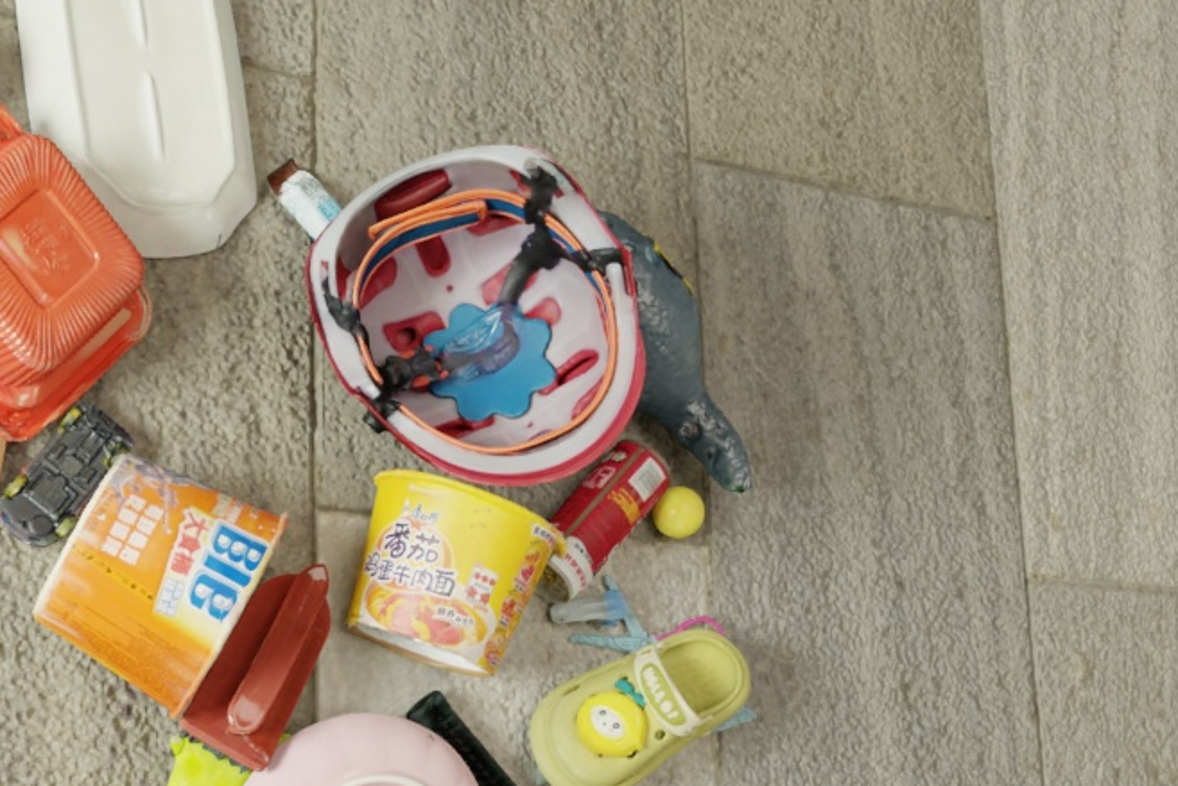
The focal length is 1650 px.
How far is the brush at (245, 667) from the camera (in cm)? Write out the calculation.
Edge pixels: (325, 565), (218, 752)
True size across the view ≈ 14.1 cm
Apparent size = √((325 - 218)² + (752 - 565)²) = 215 px
Distance from the camera = focal length · true size / apparent size = 1650 · 14.1 / 215 = 108.2 cm
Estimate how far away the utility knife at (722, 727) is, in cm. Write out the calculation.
Edge pixels: (527, 748), (761, 717)
True size across the view ≈ 17.8 cm
Apparent size = √((761 - 527)² + (748 - 717)²) = 236 px
Distance from the camera = focal length · true size / apparent size = 1650 · 17.8 / 236 = 124.4 cm
